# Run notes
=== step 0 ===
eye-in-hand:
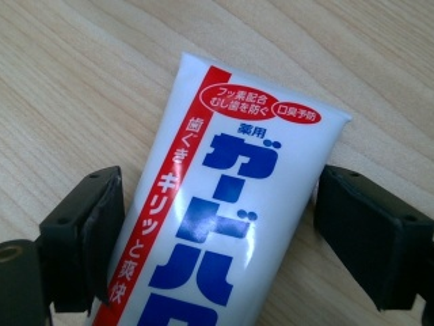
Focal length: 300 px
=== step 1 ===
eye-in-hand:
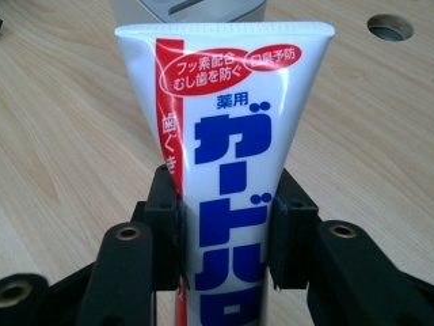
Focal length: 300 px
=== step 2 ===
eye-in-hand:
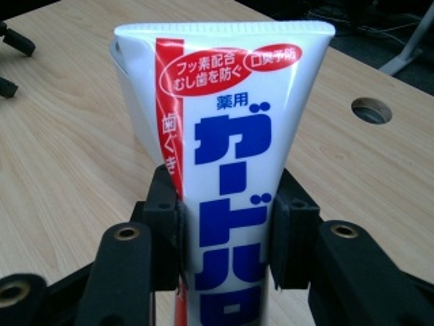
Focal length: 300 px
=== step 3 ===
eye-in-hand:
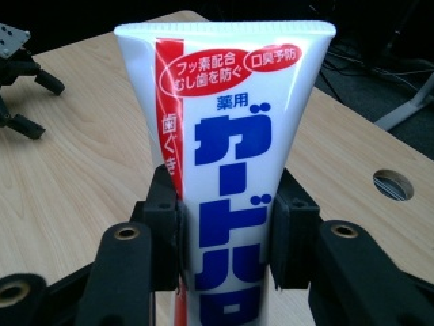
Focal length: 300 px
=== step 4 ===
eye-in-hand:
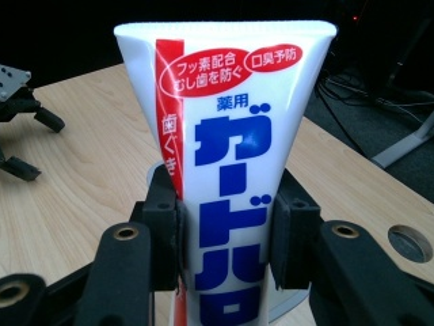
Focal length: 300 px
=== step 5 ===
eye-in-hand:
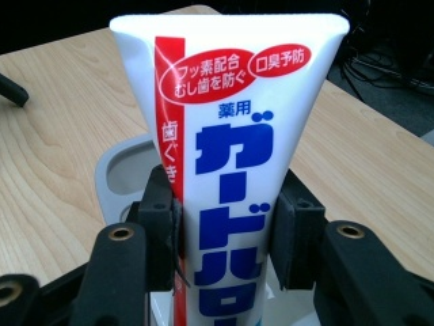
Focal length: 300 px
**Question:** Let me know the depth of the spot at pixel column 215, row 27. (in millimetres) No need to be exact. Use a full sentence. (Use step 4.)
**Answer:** In camera coordinates, the spot at pixel column 215, row 27 has a depth of 71 mm.

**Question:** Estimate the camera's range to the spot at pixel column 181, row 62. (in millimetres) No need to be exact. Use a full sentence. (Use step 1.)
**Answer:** Looking through the camera, the spot at pixel column 181, row 62 is about 69 mm away.

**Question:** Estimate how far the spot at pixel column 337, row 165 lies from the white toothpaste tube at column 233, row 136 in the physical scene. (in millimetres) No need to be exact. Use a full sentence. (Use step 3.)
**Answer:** Going straight from the white toothpaste tube at column 233, row 136 to the spot at pixel column 337, row 165 covers 368 mm.

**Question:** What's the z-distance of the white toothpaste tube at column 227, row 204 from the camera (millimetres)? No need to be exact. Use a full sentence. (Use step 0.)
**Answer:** Measured from the camera, the white toothpaste tube at column 227, row 204 is 85 mm away.

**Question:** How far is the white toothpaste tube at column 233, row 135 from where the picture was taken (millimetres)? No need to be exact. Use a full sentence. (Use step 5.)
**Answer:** The camera sees the white toothpaste tube at column 233, row 135 at a depth of 73 mm.

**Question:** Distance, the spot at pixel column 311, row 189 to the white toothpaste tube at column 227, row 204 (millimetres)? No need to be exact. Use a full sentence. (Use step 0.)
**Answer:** The actual distance between the spot at pixel column 311, row 189 and the white toothpaste tube at column 227, row 204 is close to 23 mm.

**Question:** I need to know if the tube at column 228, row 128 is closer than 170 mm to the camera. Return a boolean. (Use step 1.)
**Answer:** True

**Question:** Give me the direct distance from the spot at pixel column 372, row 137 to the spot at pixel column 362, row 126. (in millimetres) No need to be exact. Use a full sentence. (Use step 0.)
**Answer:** distance from the spot at pixel column 372, row 137 to the spot at pixel column 362, row 126 is roughly 5 mm

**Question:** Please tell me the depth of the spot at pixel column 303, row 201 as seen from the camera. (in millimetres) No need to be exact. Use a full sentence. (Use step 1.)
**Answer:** The spot at pixel column 303, row 201 has a depth from the camera of 77 mm.

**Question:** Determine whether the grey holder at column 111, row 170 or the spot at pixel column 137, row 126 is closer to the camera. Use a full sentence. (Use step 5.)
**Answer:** In the depth comparison of the grey holder at column 111, row 170 and the spot at pixel column 137, row 126, the closer one is the grey holder at column 111, row 170.

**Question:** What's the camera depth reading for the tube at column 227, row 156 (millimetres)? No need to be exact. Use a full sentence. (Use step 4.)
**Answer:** From where the picture was taken, the tube at column 227, row 156 is about 76 mm away.

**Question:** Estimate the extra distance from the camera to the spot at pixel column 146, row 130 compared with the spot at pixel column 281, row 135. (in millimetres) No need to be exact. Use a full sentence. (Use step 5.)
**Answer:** With the spot at pixel column 281, row 135 set to zero depth, the spot at pixel column 146, row 130 sits at 247 mm.

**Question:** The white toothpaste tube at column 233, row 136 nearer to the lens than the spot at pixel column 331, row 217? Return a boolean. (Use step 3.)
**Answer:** True

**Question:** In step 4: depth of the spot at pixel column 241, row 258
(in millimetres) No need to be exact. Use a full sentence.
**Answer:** Along the camera's viewing axis, the spot at pixel column 241, row 258 is 85 mm out.

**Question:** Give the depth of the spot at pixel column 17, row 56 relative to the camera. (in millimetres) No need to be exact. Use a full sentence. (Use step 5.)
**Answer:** Looking through the camera, the spot at pixel column 17, row 56 is about 397 mm away.

